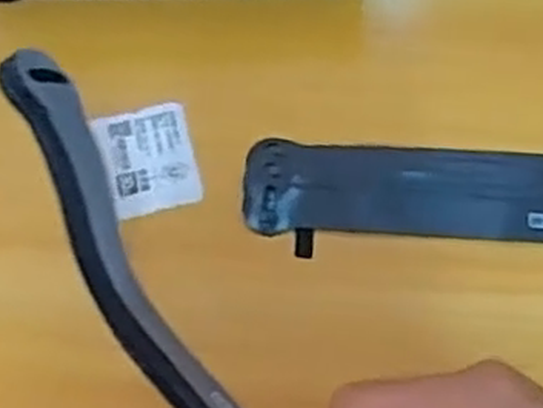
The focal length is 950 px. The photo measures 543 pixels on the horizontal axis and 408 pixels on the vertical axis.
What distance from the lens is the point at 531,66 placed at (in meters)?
0.534

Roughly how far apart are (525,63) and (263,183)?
0.179 metres

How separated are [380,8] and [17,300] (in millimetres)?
264

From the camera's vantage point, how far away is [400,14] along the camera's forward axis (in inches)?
21.89

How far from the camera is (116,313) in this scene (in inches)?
11.93

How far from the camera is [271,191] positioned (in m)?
0.457

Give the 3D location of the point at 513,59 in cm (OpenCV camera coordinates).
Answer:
(13.9, -8.3, 53.8)

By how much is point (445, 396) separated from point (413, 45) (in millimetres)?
315

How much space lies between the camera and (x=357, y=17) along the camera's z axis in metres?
0.558

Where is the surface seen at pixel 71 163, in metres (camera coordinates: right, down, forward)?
(-0.066, -0.013, 0.314)

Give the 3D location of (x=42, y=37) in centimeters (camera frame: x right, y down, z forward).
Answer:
(-12.9, -9.4, 53.5)

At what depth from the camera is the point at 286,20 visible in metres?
0.560

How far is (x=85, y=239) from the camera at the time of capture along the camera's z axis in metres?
0.308

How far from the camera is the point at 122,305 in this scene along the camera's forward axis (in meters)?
0.302

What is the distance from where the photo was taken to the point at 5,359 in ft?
1.512
